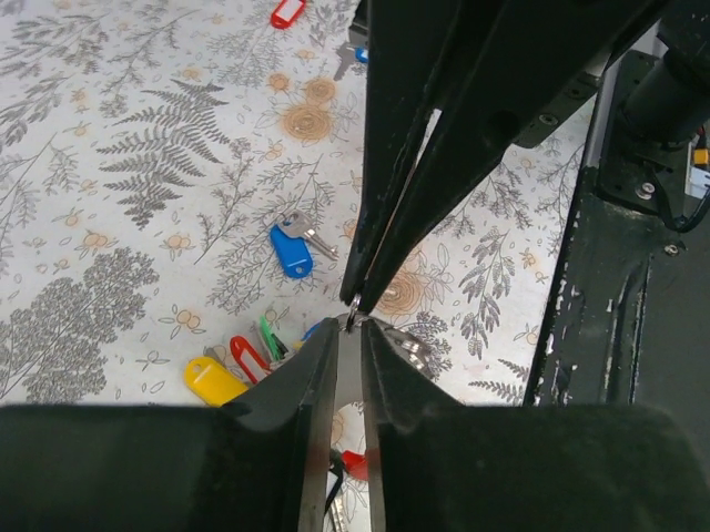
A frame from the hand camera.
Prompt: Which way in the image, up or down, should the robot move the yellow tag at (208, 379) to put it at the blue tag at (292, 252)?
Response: up

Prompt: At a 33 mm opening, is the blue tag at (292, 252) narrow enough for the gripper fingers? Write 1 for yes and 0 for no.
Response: 1

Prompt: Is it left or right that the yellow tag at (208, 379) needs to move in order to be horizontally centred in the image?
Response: right

